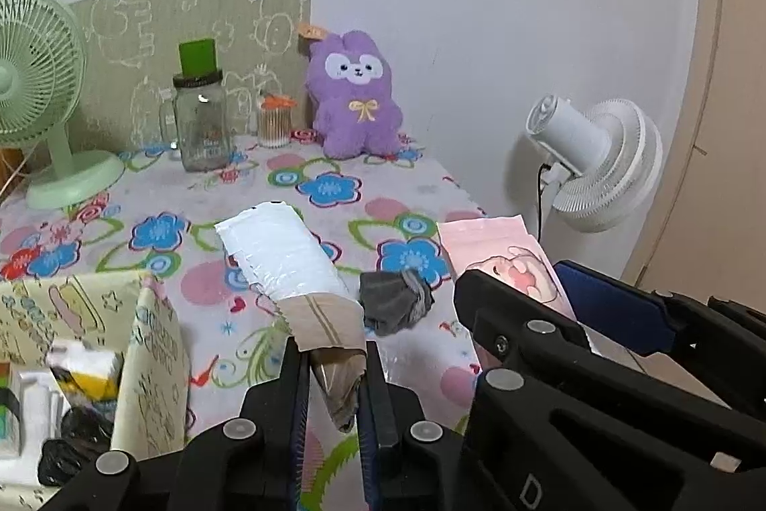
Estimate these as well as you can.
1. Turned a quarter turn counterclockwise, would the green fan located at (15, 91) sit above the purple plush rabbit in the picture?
no
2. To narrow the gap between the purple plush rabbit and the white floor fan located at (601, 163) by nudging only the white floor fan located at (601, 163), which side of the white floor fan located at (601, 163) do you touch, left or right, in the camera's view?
right
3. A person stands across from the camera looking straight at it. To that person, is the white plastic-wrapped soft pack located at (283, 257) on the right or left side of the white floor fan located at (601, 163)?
right
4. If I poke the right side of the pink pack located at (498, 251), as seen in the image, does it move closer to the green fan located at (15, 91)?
yes
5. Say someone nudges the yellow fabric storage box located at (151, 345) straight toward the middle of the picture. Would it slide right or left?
right
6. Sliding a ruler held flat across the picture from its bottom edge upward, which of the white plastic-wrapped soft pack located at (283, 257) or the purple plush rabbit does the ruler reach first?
the white plastic-wrapped soft pack
